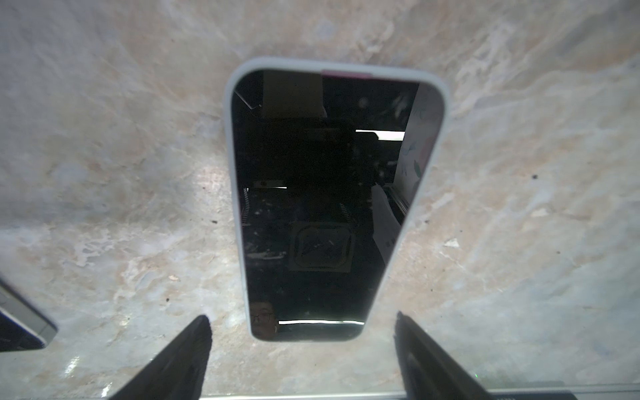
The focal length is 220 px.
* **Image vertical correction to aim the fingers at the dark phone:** up
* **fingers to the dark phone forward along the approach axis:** 3 cm
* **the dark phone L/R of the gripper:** right
